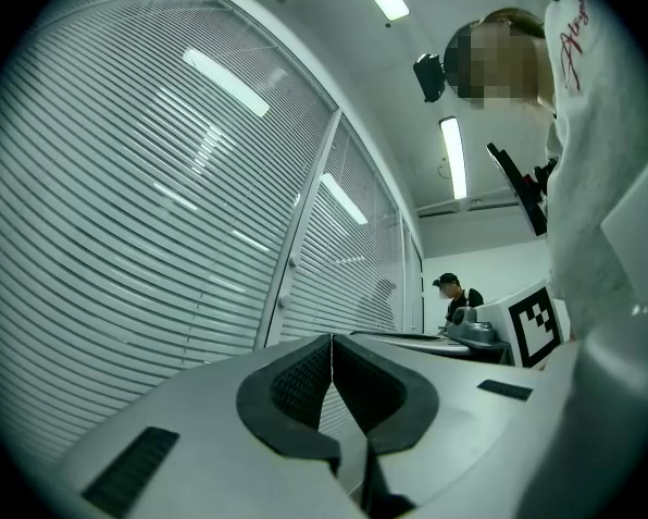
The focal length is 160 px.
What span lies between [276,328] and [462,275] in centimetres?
306.3

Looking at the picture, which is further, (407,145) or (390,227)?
(407,145)

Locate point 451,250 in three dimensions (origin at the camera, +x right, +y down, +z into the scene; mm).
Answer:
(2536, -167, 2748)

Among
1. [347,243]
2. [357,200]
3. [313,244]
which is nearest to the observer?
[313,244]

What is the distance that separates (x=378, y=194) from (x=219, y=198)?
121.9 cm

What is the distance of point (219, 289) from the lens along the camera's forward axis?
32.4 centimetres

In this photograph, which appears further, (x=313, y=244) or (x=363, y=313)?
(x=363, y=313)

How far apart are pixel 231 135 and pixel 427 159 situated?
122.02 inches

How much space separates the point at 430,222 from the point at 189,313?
414.3cm

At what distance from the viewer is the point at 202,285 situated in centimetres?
29.7

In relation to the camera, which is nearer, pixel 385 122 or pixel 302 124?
pixel 302 124

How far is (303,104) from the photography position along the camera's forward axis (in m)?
0.63

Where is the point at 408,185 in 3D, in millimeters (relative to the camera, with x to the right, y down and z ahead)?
(1660, -1470, 2850)

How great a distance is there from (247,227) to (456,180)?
2.39 m

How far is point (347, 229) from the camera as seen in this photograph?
29.92 inches

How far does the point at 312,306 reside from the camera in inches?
20.23

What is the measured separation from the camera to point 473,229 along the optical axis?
8.829ft

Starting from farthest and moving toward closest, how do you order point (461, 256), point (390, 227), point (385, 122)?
point (461, 256)
point (385, 122)
point (390, 227)

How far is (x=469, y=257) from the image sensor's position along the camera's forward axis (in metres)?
2.33

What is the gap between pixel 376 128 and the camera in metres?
1.73

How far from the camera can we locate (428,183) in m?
2.67

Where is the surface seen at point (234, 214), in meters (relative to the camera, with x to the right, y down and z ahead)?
(-0.219, -0.108, 0.367)

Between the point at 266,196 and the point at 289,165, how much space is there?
171 mm
